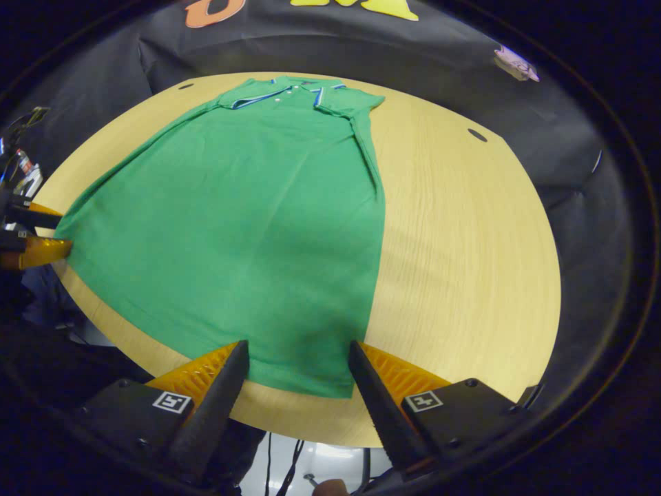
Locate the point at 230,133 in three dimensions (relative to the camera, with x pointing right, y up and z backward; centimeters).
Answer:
(-12.5, 17.5, -23.5)

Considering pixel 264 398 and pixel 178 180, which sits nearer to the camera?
pixel 264 398

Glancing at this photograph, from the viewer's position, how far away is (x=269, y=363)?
0.414 feet

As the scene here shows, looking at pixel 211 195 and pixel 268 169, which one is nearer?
pixel 211 195

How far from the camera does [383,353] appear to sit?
0.12 meters

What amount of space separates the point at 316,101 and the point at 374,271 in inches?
13.27

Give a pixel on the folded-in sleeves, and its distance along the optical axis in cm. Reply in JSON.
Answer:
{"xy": [368, 138], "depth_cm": 25.6}

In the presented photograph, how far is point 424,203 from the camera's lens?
21.3 centimetres

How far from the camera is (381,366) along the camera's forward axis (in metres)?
0.11

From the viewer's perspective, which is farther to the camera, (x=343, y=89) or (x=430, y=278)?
(x=343, y=89)

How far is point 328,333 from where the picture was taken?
0.14m

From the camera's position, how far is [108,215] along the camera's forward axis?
0.497 ft

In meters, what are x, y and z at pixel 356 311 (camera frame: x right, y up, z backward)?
(0.019, -0.050, -0.150)

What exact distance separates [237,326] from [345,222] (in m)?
0.12

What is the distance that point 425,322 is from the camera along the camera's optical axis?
0.15m

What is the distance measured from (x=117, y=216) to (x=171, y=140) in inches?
6.19

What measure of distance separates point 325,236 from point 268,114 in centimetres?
25.6

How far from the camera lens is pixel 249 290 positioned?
0.15 metres
